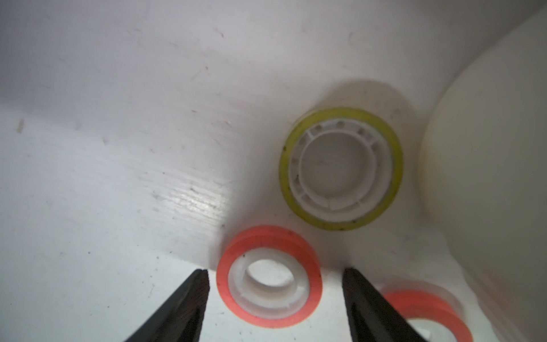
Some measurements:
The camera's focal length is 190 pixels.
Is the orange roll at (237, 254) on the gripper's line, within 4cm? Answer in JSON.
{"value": true}
